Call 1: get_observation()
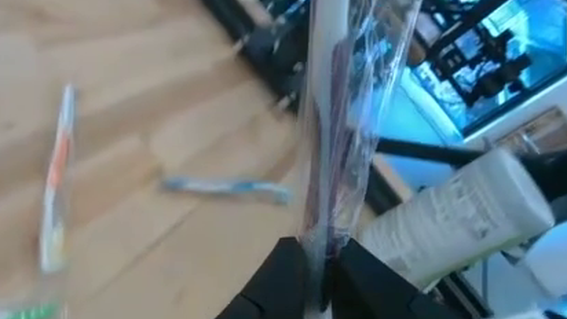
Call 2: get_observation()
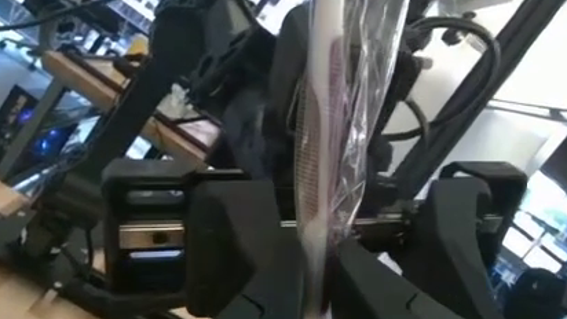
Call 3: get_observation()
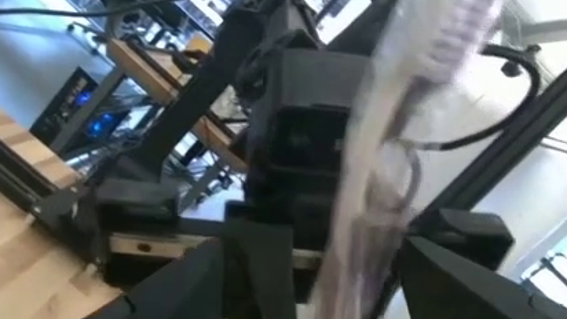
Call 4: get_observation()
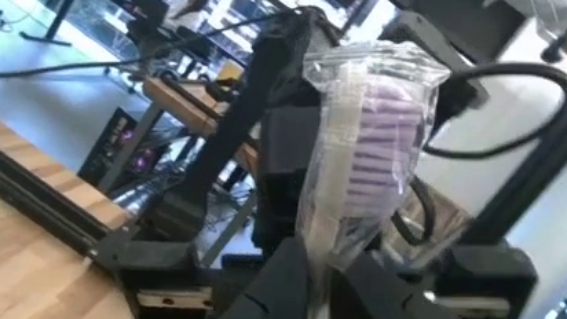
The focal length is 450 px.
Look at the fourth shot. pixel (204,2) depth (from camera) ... 154.6 inches.
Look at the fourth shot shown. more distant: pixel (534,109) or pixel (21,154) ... Pixel (534,109).
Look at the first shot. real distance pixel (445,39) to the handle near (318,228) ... 84.9 inches.
